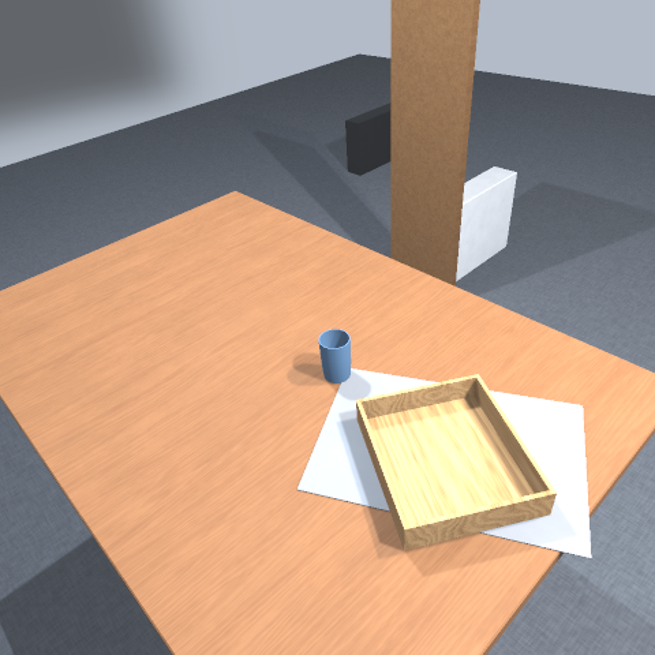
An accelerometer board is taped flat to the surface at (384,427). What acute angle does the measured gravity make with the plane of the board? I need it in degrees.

About 90 degrees.

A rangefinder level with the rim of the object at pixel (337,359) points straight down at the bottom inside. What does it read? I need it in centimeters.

About 7.3 cm.

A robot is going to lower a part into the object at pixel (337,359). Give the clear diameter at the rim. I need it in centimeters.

About 4.8 cm.

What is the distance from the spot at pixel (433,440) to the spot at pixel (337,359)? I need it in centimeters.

About 19.3 cm.

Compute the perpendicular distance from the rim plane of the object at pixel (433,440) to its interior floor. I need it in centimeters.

About 4.0 cm.

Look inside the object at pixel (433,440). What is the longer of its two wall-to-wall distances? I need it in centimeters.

About 20.7 cm.

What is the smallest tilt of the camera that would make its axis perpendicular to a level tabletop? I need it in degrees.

About 52 degrees.

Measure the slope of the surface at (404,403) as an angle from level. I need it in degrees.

About 89 degrees.

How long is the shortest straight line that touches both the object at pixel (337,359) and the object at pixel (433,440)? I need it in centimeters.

About 8.6 cm.

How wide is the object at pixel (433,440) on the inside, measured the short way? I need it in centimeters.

About 18.0 cm.

